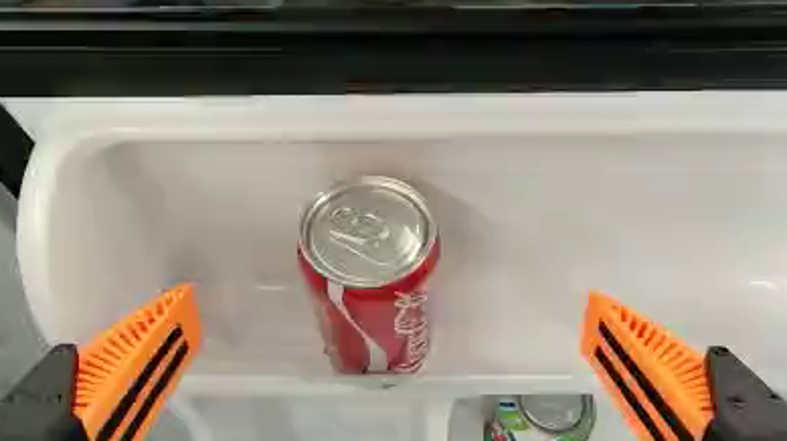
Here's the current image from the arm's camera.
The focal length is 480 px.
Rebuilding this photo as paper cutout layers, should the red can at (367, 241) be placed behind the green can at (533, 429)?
no
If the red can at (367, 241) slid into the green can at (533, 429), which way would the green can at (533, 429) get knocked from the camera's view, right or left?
right
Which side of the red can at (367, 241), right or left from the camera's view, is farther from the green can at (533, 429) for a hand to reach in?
left
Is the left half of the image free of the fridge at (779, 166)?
yes
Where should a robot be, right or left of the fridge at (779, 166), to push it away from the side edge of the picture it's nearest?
right
